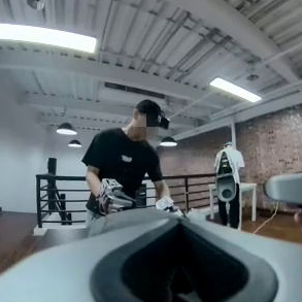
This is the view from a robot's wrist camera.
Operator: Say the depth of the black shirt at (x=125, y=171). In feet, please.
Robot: 3.3
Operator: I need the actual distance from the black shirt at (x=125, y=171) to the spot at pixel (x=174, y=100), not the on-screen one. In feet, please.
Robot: 10.8
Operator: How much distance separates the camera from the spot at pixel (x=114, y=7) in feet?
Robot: 4.8
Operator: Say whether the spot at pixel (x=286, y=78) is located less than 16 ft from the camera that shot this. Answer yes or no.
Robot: Yes
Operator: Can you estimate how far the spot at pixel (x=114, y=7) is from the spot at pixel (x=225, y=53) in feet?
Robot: 6.0
